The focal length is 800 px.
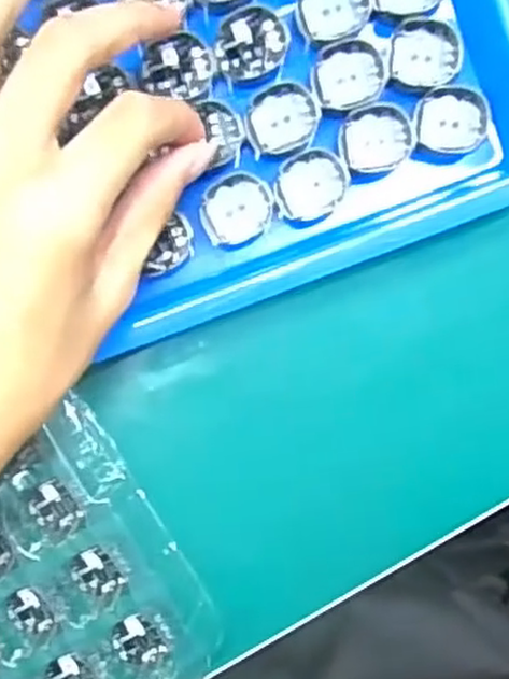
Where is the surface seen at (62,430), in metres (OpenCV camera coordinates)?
(-0.077, 0.037, 0.314)

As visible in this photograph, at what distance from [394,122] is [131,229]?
0.387 ft

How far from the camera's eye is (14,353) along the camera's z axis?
24.6cm

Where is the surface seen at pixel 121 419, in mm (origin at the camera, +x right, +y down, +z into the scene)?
(-55, 33, 322)

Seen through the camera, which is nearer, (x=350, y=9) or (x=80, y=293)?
(x=80, y=293)

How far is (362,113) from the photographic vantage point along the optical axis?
320 mm

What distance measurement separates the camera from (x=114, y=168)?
0.238 metres

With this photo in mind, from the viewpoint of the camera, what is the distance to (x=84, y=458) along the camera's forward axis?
1.035 feet

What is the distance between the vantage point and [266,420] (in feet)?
1.094

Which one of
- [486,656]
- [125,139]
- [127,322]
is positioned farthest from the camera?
[486,656]

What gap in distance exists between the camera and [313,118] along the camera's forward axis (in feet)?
1.049

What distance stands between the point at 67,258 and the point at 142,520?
129 millimetres

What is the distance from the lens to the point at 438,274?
33.2 cm

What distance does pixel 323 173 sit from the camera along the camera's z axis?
320mm

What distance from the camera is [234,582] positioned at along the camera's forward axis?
0.326 metres

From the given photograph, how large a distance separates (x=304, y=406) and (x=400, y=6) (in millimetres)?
160

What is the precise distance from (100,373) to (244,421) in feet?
0.206

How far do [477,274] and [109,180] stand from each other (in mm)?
165

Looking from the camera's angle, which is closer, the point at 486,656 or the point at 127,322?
the point at 127,322

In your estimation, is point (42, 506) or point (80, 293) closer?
point (80, 293)

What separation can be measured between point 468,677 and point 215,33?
28.3 centimetres

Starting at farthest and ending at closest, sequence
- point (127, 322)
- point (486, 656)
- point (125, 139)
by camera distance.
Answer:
point (486, 656) > point (127, 322) > point (125, 139)

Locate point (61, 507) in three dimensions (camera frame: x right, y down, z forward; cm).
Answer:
(-7.9, 6.9, 31.9)
